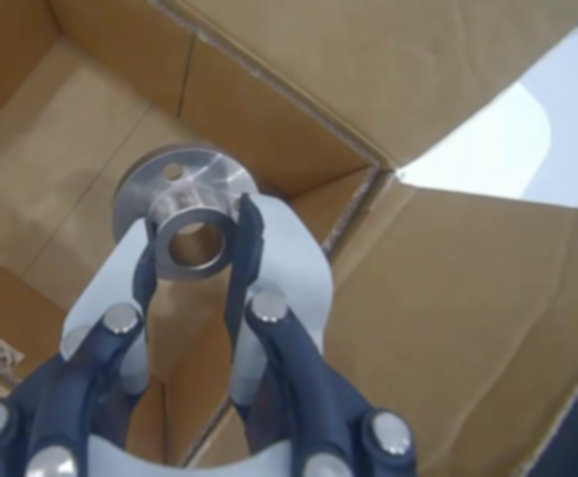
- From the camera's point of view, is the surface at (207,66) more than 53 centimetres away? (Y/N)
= N
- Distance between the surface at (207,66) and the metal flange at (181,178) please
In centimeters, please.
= 15.1
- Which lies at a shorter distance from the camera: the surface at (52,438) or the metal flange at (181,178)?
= surface at (52,438)
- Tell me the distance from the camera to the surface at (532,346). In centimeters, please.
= 13.0
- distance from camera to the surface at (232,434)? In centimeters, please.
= 19.9
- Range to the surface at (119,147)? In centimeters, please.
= 32.4
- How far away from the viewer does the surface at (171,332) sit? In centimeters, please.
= 33.9
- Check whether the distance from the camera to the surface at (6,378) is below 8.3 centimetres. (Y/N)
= N
